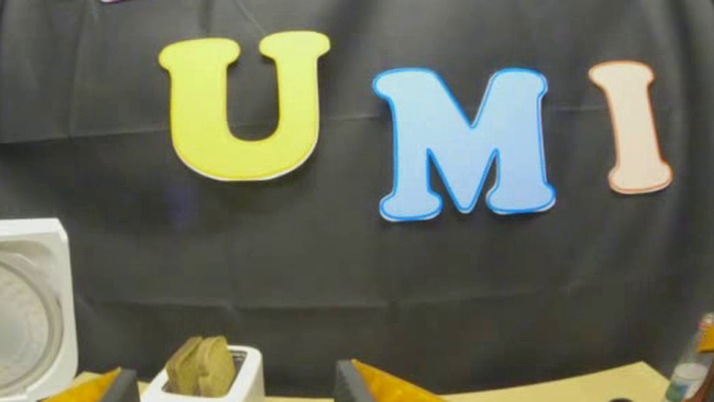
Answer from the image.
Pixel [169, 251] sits 84.3 centimetres from the camera.
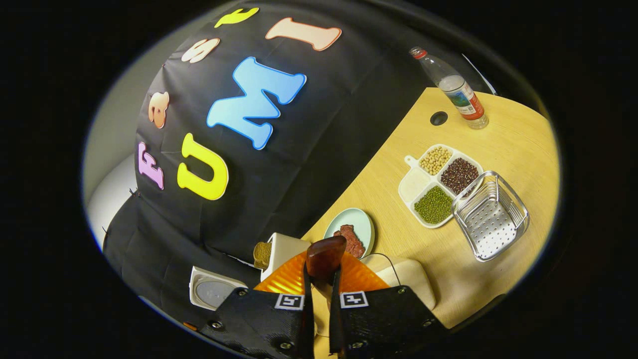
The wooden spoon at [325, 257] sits 9.0 centimetres from the camera.
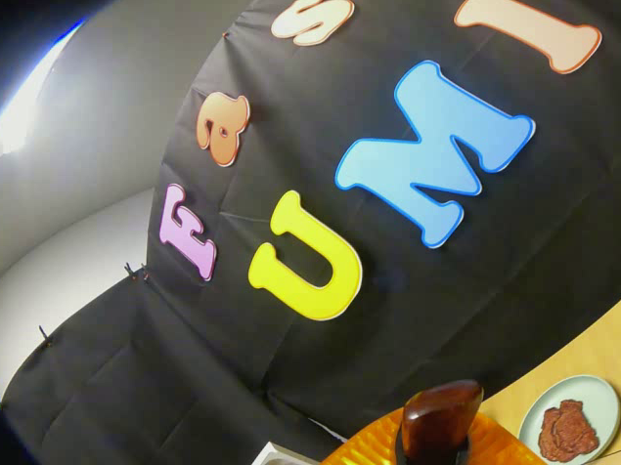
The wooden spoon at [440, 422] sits 6.7 centimetres from the camera.
